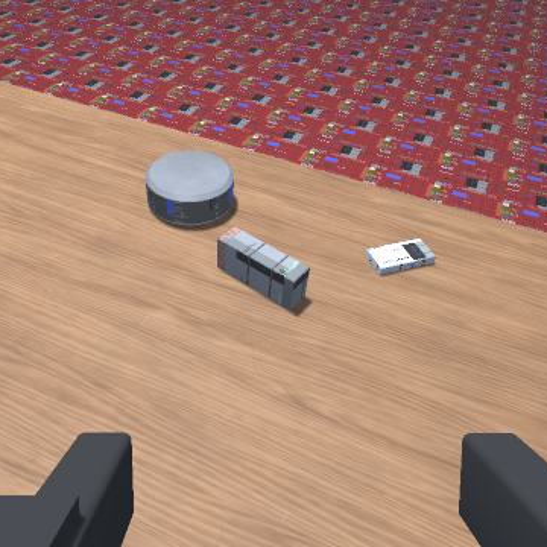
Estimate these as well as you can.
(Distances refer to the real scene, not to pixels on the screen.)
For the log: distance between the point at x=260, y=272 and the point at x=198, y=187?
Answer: approx. 114 mm
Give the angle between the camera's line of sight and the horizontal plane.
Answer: approx. 44°
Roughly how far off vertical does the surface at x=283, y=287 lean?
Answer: approx. 0°
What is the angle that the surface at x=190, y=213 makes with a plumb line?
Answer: approx. 0°
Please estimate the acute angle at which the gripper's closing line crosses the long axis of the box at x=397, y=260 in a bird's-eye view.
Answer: approx. 19°
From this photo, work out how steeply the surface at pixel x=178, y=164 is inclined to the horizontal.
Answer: approx. 0°
